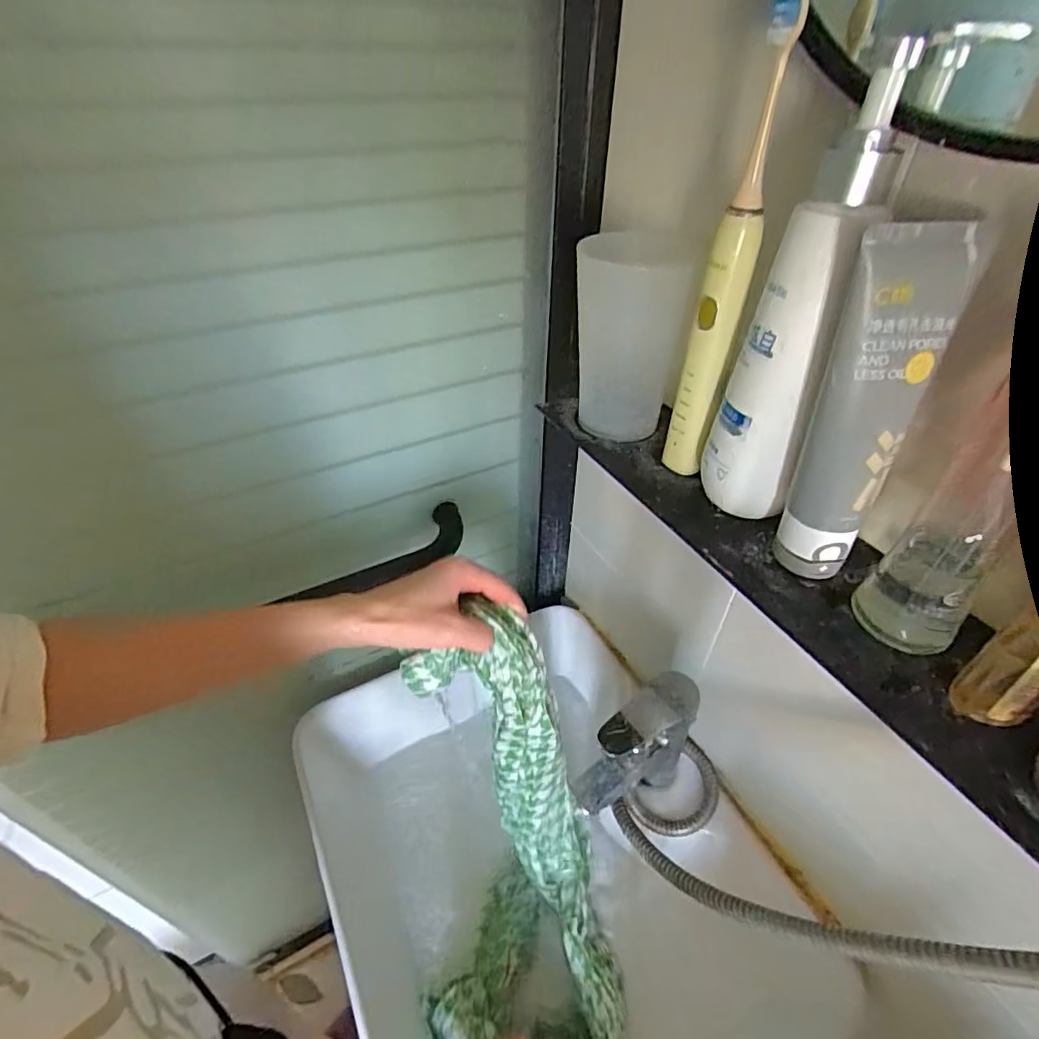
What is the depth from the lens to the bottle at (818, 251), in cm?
26.4
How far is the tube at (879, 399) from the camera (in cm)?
26.2
